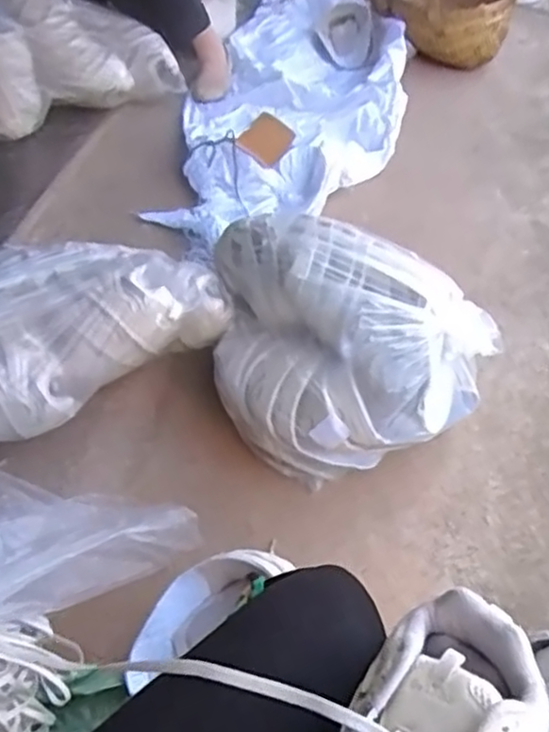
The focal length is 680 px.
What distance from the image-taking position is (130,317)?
2.980 feet

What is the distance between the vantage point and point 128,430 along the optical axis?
1.05 metres

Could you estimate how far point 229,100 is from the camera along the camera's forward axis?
1720mm

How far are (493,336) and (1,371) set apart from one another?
661mm

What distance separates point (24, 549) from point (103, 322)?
1.004 feet

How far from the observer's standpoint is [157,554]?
86.2 centimetres

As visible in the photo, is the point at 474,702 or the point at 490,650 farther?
the point at 490,650

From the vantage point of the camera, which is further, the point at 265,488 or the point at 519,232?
the point at 519,232

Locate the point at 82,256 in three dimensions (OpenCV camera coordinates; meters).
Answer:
(-0.301, -0.171, 1.085)

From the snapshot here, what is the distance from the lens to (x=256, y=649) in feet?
1.28

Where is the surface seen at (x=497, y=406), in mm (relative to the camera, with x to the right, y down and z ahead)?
(353, 65, 1084)

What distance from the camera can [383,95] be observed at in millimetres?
1674

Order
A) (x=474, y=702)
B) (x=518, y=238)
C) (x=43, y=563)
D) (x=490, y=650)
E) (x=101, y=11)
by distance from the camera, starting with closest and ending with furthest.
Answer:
(x=474, y=702) < (x=490, y=650) < (x=43, y=563) < (x=518, y=238) < (x=101, y=11)

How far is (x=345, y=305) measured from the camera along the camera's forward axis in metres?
0.88

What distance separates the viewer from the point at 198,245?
1304 millimetres

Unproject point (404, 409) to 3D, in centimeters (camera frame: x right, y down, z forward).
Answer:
(16.6, 5.7, 87.3)

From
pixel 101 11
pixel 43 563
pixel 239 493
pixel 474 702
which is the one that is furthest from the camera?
pixel 101 11

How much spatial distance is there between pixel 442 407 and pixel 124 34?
1.29 m

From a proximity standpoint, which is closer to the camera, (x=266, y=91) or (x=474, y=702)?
(x=474, y=702)

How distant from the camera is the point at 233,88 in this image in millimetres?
1743

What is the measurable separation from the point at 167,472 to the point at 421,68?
157.5 cm

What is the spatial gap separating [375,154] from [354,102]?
18.3cm

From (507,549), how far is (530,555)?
31 millimetres
